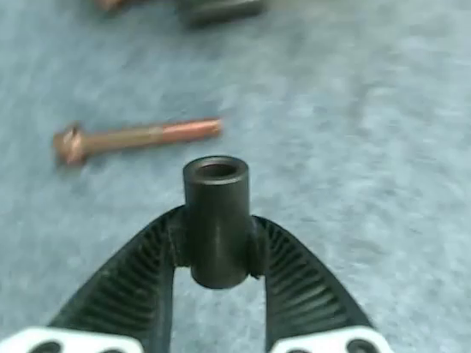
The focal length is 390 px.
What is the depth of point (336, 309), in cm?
8.4
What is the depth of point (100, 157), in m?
0.183
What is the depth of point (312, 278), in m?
0.094
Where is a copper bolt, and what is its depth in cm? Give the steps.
Location: (74, 145)
Edges: (53, 146), (221, 129)
Size in the image = √((221 − 53)² + (146 − 129)²) = 169 px
Actual size ≈ 7.5 cm
Distance = focal length × actual size ÷ size in the image = 390 × 7.5 ÷ 169 = 17.3 cm
